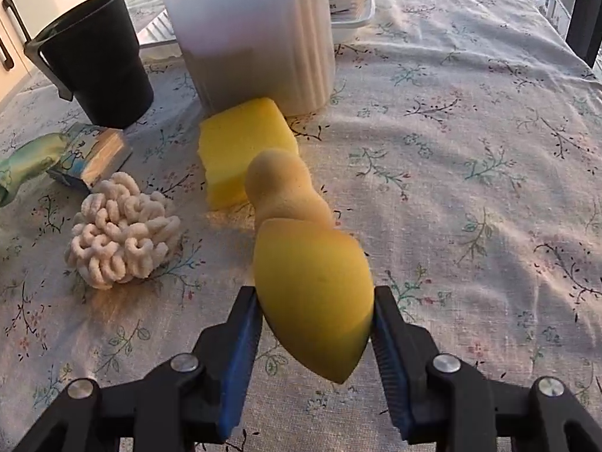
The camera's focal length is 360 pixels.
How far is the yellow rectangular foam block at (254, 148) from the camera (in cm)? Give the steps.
True size ≈ 5.9 cm
Opposite edges: (203, 169), (292, 133)
Size in the image = √((292 − 203)² + (169 − 133)²) = 96 px
Depth = focal length × true size / size in the image = 360 × 5.9 / 96 = 22.1 cm
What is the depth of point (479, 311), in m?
0.162
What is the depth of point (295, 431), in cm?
13.9
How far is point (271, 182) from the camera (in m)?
0.178
